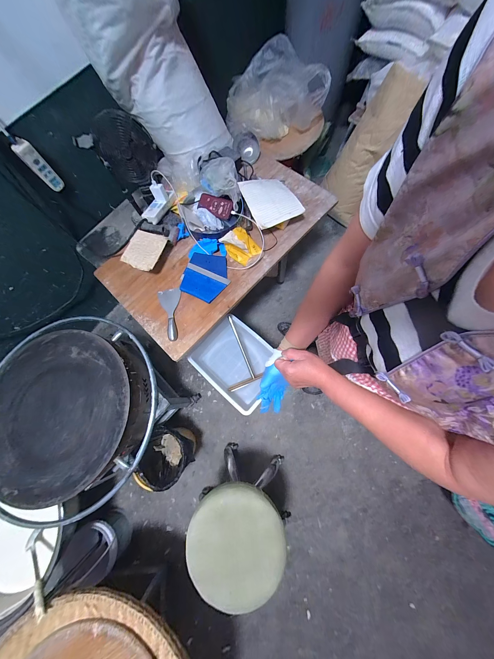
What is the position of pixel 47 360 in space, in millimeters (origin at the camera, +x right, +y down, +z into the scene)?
(-764, 118, 806)

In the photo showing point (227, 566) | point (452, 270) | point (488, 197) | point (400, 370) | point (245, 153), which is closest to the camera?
point (488, 197)

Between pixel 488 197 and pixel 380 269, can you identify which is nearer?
pixel 488 197

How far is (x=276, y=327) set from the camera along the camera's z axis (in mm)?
1359

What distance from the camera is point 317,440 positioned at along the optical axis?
3.807 ft

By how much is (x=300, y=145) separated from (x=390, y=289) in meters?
1.341

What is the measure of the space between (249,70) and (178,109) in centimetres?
56.1

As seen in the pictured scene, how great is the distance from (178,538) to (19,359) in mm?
1106

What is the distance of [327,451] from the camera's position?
1.137m

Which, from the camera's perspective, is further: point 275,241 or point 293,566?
point 293,566

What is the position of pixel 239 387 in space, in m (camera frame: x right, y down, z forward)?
(-0.030, 0.250, 0.905)

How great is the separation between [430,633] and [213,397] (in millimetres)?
1416

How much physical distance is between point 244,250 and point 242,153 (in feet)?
1.834

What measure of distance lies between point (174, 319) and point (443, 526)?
1608 mm

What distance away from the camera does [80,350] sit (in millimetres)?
799

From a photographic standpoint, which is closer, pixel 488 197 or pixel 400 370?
pixel 488 197

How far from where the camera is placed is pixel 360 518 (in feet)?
3.451

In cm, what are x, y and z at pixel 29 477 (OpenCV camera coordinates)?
(-70.5, 47.7, 68.1)

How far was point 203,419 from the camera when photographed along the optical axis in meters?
1.227

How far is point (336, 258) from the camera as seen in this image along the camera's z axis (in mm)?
351

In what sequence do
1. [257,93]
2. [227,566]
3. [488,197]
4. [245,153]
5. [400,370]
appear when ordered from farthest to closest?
1. [257,93]
2. [245,153]
3. [227,566]
4. [400,370]
5. [488,197]

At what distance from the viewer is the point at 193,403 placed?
1.238 metres

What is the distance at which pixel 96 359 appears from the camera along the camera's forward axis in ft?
2.567
